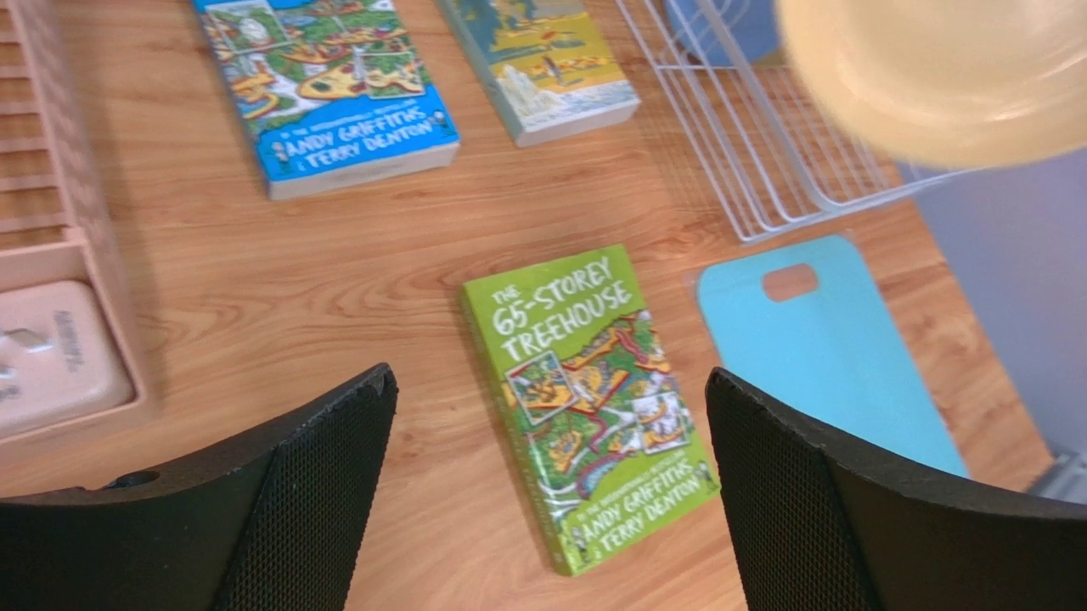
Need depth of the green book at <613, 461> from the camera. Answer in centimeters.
36.7

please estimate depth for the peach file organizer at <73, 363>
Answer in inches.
9.1

